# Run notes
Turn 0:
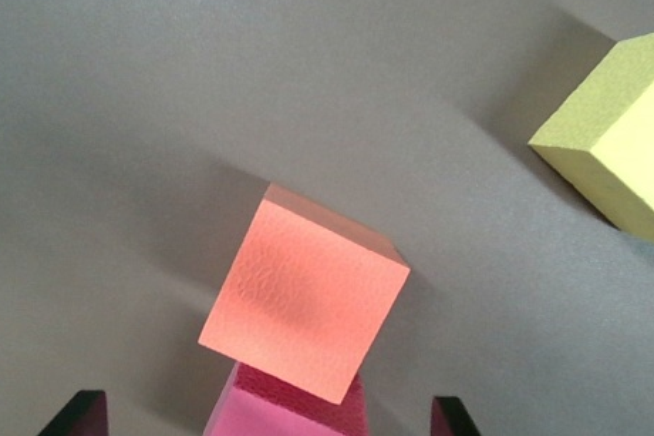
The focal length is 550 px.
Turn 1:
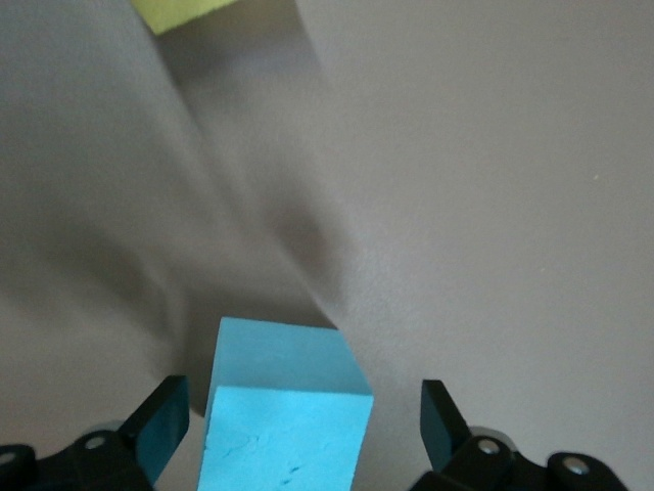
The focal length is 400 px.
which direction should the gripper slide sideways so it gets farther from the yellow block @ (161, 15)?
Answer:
right
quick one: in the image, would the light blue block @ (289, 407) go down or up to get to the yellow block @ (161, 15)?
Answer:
up
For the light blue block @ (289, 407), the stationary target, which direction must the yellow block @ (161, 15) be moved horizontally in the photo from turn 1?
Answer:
right
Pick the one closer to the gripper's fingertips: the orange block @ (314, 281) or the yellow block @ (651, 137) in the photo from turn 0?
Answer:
orange block
